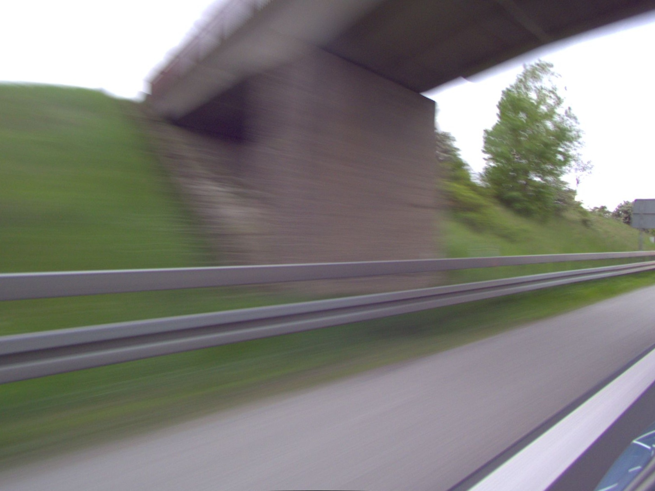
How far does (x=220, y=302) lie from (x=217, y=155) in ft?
29.9

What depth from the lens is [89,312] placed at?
5.75m

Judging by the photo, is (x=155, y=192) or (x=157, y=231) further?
(x=155, y=192)

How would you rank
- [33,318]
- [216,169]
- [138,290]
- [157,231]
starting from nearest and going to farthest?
[138,290] → [33,318] → [157,231] → [216,169]

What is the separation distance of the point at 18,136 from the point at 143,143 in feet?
10.1

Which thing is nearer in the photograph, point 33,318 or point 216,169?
point 33,318

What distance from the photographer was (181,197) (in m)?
10.7

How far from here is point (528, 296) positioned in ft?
32.2

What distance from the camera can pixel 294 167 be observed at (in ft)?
26.1

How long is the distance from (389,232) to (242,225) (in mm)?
3731

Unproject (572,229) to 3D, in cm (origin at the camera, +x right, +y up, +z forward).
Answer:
(1693, 106, 2845)

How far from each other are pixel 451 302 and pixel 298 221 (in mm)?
3249

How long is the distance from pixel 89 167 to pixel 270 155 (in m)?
4.50

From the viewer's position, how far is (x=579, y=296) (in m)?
10.5

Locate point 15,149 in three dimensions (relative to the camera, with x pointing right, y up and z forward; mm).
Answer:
(-7020, 2075, 8985)

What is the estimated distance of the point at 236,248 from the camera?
933 centimetres

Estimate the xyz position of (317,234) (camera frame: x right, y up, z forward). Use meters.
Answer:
(-0.21, 0.22, 8.41)

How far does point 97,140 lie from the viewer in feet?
34.8

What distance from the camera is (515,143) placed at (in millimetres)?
27592

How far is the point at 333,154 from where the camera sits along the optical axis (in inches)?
339

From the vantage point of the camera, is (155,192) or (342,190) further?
(155,192)

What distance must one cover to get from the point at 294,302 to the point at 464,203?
14707mm

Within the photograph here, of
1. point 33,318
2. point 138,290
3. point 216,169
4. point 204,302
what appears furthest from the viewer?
point 216,169
